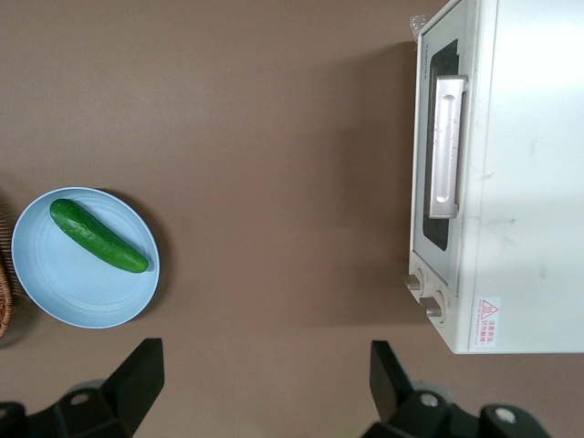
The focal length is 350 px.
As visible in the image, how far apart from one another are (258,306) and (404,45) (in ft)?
1.46

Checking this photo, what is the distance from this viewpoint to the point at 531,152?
312 mm

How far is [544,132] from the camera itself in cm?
30.7

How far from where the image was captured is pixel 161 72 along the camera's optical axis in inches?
19.36

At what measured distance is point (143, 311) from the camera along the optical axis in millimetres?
570

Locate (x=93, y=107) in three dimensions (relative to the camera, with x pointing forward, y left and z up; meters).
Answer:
(0.502, 0.292, 0.162)

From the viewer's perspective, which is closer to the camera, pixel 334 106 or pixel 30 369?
pixel 334 106

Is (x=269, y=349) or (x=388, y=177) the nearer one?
(x=388, y=177)

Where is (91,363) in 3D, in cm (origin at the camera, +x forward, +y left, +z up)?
(59.1, 34.7, -24.5)

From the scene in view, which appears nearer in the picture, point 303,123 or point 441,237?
point 441,237

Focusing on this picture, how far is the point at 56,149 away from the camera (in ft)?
1.69

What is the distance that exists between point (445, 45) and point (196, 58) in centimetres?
32.2

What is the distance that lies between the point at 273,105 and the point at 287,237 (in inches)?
7.72

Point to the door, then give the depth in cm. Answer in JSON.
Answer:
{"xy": [429, 182], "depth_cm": 35.0}

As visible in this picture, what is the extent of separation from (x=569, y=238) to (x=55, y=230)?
0.66 m

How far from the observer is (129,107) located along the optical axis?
1.646 ft

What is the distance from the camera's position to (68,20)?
0.48m

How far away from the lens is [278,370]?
1.939 ft
